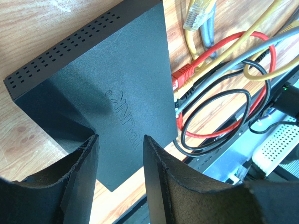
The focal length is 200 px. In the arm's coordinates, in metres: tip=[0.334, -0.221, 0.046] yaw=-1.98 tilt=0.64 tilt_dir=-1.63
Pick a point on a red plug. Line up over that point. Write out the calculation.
Red plug: at (184, 74)
Spot straight below the gripper: (110, 130)
Error right in the picture ≈ 0.086 m
Error up in the picture ≈ 0.020 m
Picture right, in the arm's axes = (cos(yaw), sin(yaw)) = (cos(-1.98), sin(-1.98)) = (-0.398, -0.917)
Picture up, in the arm's axes = (-sin(yaw), cos(yaw)) = (0.917, -0.398)
Move = error right · picture right + error up · picture up = 0.086 · (-0.398, -0.917) + 0.020 · (0.917, -0.398) = (-0.016, -0.087) m
Goal = tip + move = (0.334, -0.221) + (-0.016, -0.087) = (0.318, -0.308) m
Length of the move = √((-0.016)² + (-0.087)²) = 0.088 m
Already lined up (within 0.02 m)? 0.088 ≥ 0.02, so no
